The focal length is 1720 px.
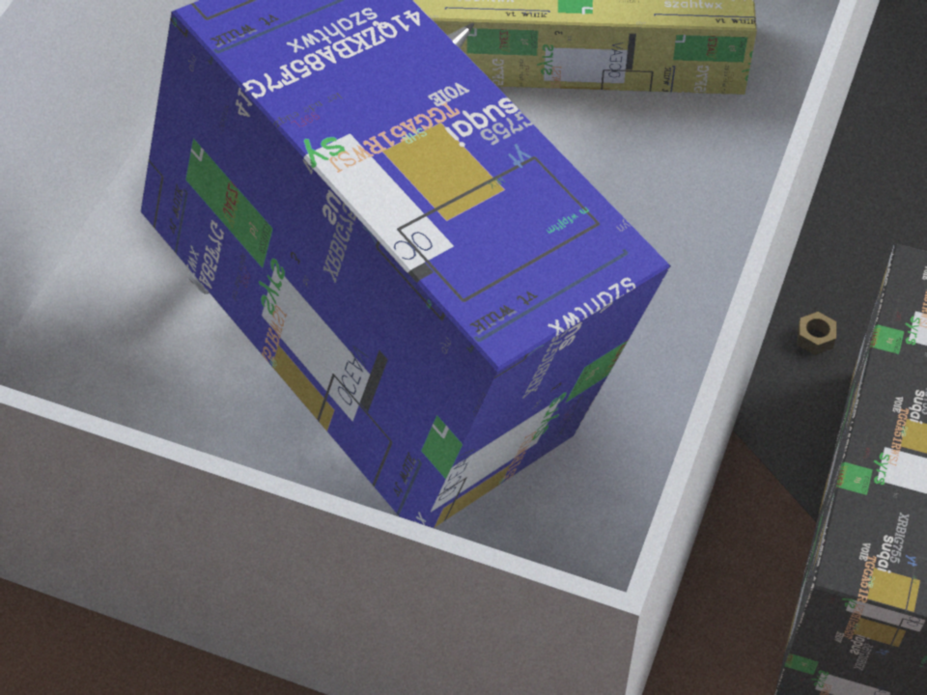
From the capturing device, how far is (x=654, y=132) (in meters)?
0.68

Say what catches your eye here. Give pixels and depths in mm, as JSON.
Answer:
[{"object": "box", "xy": [391, 238], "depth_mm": 456}]

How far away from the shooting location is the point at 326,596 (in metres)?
0.48

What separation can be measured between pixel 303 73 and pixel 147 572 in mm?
158

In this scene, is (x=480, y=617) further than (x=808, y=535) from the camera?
No

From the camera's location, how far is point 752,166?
669mm

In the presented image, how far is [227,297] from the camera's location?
0.54 meters

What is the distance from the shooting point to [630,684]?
472mm

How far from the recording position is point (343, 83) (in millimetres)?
483

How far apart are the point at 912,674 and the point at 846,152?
0.805ft

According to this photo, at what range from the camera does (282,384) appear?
609 millimetres

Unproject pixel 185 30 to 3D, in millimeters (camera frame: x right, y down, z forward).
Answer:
(-78, -89, 482)

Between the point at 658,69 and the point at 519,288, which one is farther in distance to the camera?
the point at 658,69

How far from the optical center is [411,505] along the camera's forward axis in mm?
506

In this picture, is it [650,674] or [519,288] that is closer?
[519,288]

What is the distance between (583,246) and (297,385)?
10.8cm

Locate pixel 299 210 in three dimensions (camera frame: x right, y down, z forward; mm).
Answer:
(-46, -38, 479)

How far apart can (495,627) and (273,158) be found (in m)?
0.14
